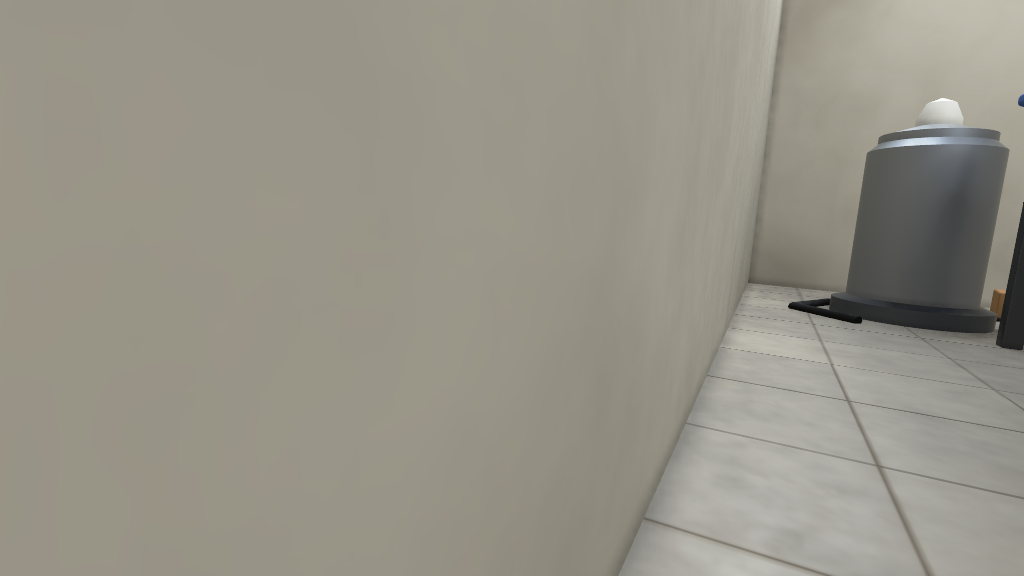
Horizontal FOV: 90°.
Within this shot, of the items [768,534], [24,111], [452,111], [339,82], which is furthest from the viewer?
[768,534]

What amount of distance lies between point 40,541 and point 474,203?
0.394ft

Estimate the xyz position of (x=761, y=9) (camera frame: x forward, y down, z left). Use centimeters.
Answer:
(125.9, -68.6, -61.4)

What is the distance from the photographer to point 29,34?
62 mm

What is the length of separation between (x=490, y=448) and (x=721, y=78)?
674 mm

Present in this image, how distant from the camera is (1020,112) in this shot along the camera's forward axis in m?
2.421

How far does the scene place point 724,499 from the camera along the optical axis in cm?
58.0

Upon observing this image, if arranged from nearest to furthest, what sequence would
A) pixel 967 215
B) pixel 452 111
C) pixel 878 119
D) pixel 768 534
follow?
1. pixel 452 111
2. pixel 768 534
3. pixel 967 215
4. pixel 878 119

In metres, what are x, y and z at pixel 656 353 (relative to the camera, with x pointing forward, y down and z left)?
(0.485, 0.062, -0.137)

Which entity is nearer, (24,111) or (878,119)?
(24,111)

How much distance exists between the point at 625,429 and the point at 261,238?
13.96 inches

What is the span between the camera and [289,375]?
0.103 m

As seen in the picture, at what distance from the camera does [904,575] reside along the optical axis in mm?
467

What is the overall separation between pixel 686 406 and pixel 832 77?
2.767 metres

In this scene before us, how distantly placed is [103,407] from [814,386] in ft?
3.891

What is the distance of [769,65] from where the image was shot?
83.26 inches

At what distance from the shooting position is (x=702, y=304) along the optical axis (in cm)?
81.4

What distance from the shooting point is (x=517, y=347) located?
0.200 meters

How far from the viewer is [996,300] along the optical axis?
2.114 m

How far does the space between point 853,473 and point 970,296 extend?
5.457ft

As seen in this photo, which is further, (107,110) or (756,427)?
(756,427)

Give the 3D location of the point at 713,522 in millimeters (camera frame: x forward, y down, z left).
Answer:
(533, 244, -210)

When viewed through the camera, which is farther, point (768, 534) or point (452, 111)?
point (768, 534)
